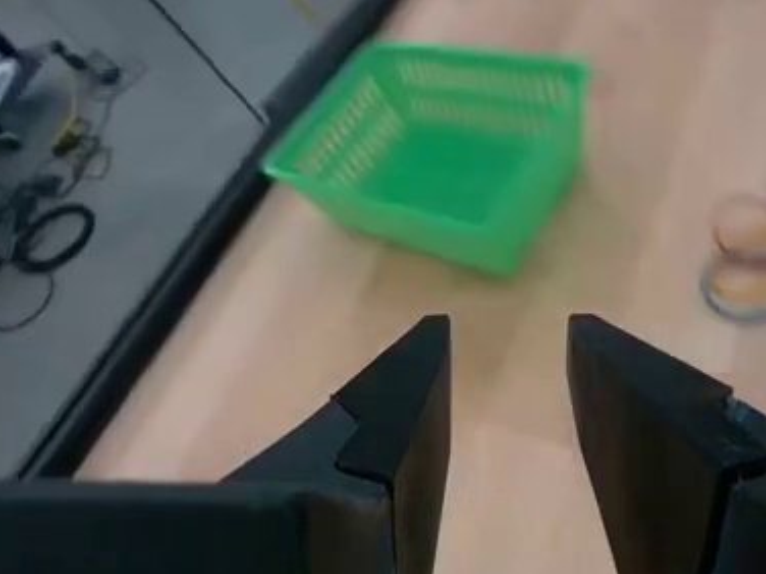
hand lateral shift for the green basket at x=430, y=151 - left by 2.2cm
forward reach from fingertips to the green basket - 30.9cm
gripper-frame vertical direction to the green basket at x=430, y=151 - down
